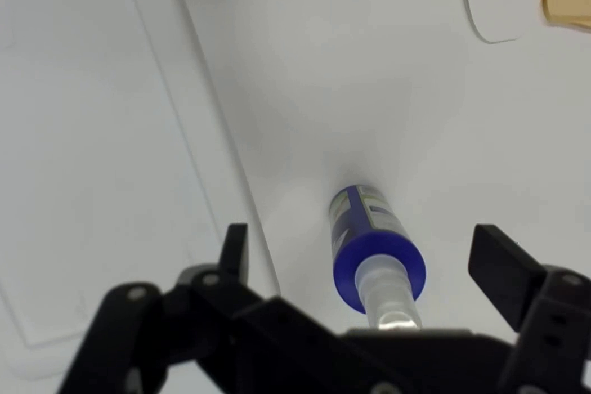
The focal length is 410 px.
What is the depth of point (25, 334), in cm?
28.4
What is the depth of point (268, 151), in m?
0.359
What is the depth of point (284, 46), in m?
0.339
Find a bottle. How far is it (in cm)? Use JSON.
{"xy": [379, 266], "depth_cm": 21.5}
